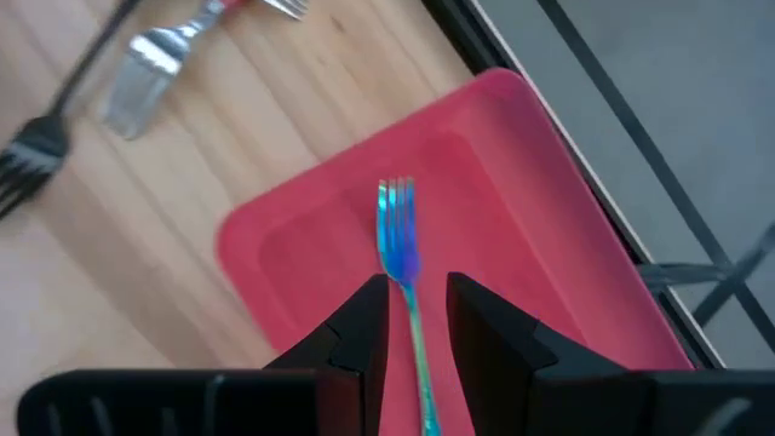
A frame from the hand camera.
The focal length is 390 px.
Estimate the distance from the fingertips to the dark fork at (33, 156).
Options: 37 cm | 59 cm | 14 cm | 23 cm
23 cm
